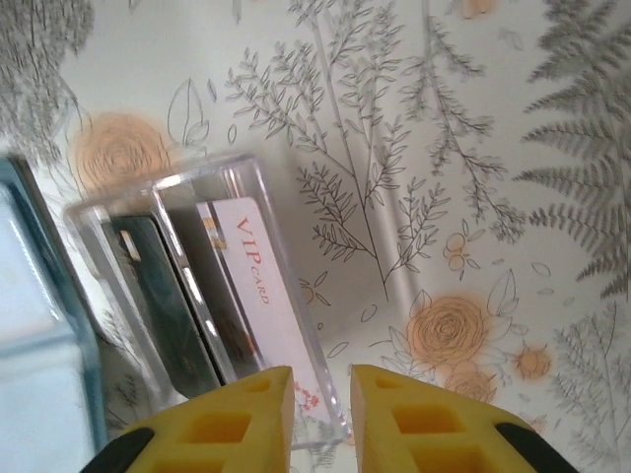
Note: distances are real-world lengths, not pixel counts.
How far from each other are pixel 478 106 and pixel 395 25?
0.05 m

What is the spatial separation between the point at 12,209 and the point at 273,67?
12.0 cm

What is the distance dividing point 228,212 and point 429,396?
3.09 inches

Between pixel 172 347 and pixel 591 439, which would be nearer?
pixel 172 347

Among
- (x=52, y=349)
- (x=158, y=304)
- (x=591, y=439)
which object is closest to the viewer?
(x=158, y=304)

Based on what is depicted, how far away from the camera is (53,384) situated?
0.544 feet

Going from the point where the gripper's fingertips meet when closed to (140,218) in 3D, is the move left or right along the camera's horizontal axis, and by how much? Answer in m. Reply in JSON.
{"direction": "left", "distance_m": 0.061}

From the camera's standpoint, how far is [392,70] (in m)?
0.16

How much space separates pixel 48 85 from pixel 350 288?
0.15 meters

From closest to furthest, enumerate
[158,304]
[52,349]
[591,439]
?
[158,304]
[52,349]
[591,439]

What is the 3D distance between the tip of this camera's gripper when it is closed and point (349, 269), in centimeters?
9.4

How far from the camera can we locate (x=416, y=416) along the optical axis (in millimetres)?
72

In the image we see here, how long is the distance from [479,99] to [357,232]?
0.261 ft

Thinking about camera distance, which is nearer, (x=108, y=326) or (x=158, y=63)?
(x=158, y=63)

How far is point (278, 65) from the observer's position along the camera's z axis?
6.17 inches

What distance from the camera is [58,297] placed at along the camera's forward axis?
165mm

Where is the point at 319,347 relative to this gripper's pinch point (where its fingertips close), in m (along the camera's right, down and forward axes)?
(0.000, 0.018, 0.093)

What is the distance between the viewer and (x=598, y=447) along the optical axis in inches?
9.10

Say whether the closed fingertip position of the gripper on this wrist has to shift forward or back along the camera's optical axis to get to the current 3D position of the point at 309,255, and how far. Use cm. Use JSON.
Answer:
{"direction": "forward", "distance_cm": 8.6}

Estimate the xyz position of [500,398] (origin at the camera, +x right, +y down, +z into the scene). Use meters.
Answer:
(0.102, 0.091, 0.214)

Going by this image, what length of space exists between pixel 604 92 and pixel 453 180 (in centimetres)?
7.9

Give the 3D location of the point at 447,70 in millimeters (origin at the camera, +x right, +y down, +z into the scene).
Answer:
(55, -71, 164)

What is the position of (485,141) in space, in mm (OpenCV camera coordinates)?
(76, -43, 174)

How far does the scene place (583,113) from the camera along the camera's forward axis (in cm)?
17.5

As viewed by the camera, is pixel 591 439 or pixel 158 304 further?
pixel 591 439

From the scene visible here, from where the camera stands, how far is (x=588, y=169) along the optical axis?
18.3 centimetres

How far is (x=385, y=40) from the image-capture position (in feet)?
0.52
